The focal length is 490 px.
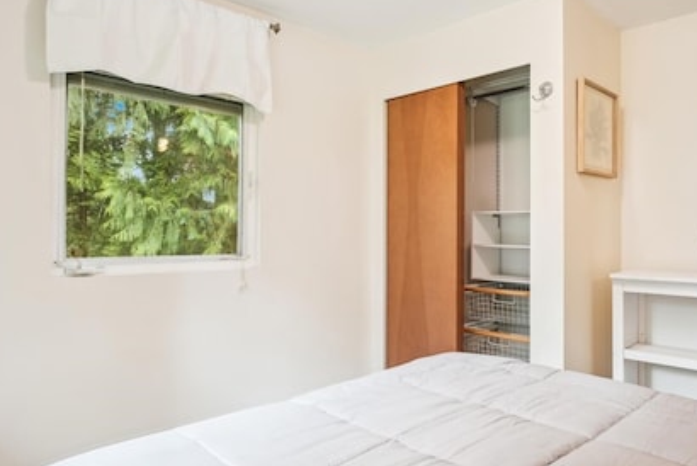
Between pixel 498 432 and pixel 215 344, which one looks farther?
pixel 215 344

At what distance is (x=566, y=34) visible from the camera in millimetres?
2321

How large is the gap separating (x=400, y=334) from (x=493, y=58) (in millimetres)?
1730

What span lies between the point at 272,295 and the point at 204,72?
1.19 metres

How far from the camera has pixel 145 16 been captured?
2.23m

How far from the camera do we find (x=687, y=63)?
2.54 m

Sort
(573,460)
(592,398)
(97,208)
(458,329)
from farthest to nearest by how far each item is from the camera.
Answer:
(458,329)
(97,208)
(592,398)
(573,460)

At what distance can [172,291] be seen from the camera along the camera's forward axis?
239 cm

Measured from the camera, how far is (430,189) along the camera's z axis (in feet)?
9.63

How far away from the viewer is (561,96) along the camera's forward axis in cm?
230

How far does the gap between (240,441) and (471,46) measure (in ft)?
7.71

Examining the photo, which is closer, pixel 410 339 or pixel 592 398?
pixel 592 398

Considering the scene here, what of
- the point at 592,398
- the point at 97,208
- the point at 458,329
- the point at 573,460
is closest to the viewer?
the point at 573,460

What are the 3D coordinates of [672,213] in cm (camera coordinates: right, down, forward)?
(183, -11, 259)

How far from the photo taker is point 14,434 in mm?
1990

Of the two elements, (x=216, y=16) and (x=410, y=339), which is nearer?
(x=216, y=16)

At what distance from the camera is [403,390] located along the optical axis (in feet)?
5.14

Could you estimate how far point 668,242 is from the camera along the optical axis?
260 cm

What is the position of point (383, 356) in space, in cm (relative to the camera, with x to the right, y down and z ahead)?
(24, 81, 321)

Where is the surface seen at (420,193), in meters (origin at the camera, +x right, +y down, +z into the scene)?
(0.46, -0.25, 3.00)

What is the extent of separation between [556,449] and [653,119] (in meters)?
2.34

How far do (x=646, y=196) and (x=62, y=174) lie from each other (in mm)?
2954

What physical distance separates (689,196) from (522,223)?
1014mm
